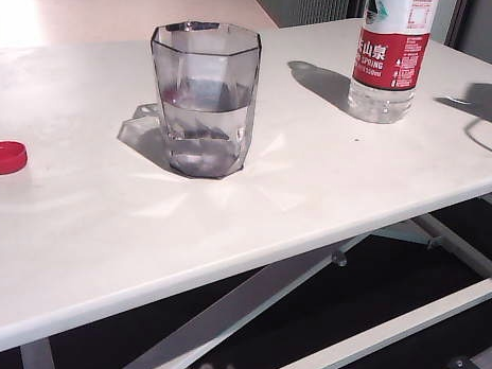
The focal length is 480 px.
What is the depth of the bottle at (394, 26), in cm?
45.0
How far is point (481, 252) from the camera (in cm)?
70.1
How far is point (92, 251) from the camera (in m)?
0.30
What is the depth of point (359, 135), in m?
0.47
